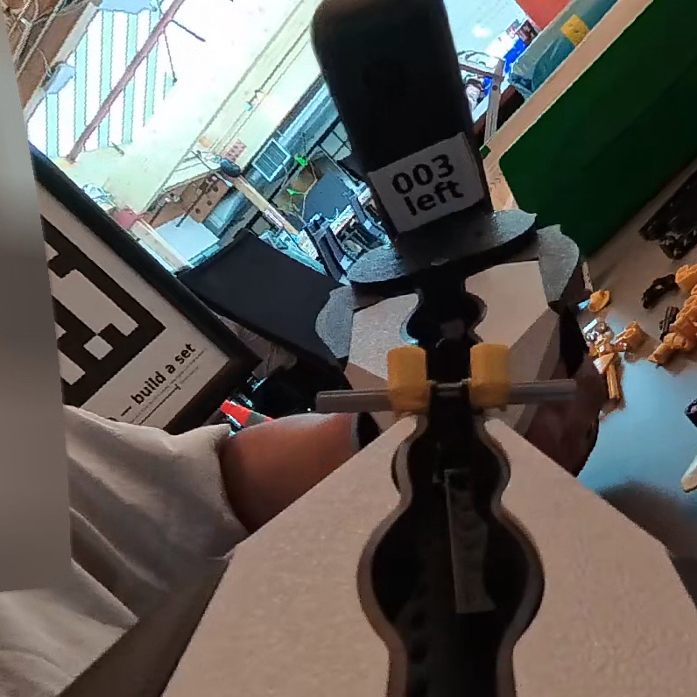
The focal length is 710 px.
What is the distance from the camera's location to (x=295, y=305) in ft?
5.40

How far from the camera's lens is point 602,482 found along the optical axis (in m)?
0.29

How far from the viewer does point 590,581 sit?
83 mm

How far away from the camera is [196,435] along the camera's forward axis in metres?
0.48

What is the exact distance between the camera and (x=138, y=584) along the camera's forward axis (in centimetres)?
42.5

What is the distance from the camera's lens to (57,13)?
543.1 cm
